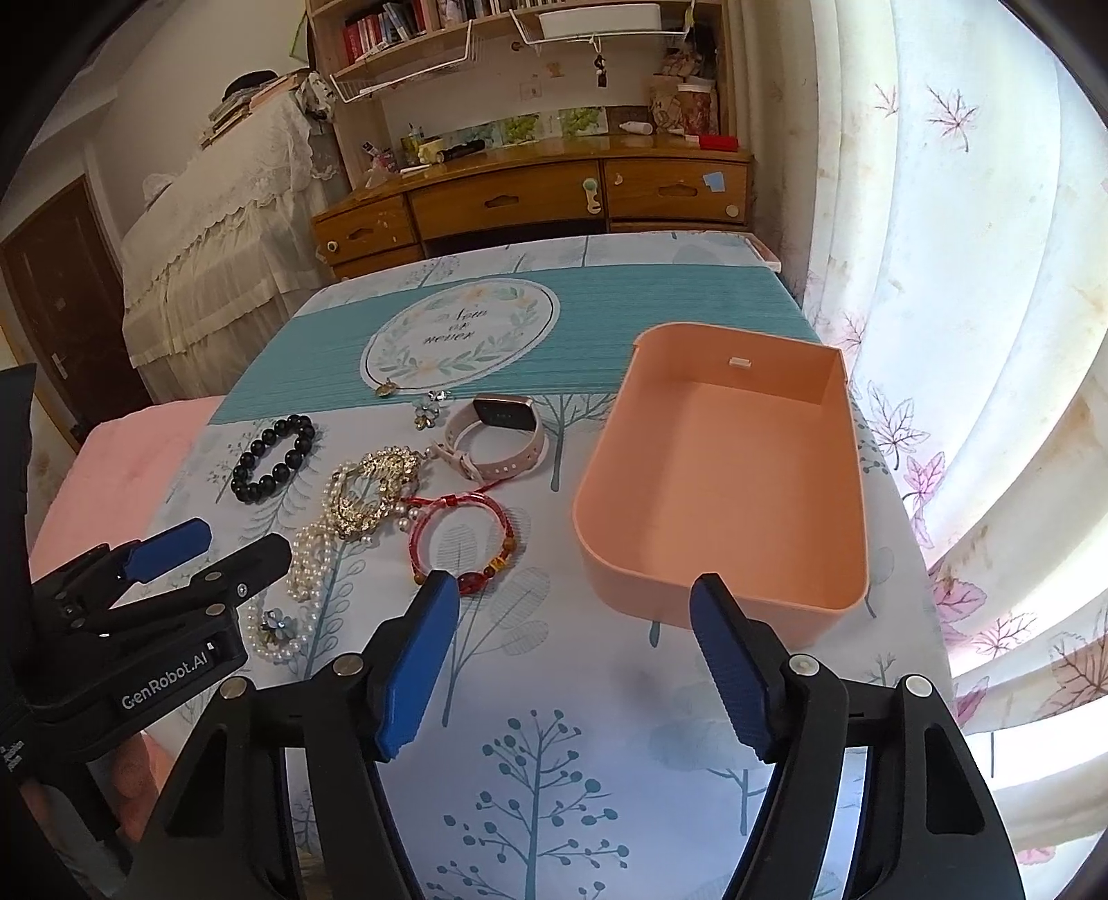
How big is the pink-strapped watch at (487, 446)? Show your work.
True span ≈ 6.2 cm
Edges: (465, 476), (526, 396)
Span in the image = √((526 - 465)² + (476 - 396)²) = 101 px
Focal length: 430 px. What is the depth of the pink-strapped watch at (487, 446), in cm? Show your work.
Depth = focal length × true span / span in the image = 430 × 6.2 / 101 = 26.4 cm
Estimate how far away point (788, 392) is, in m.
0.26
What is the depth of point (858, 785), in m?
0.12
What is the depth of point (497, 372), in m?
0.33
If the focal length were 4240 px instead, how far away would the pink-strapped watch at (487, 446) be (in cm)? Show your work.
Depth = focal length × true span / span in the image = 4240 × 6.2 / 101 = 260.3 cm
